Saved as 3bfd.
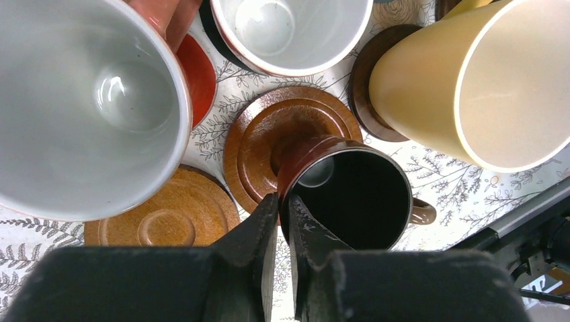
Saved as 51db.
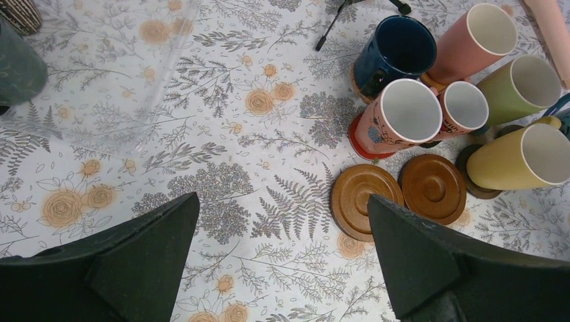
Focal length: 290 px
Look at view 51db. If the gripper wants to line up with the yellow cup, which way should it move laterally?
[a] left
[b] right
b
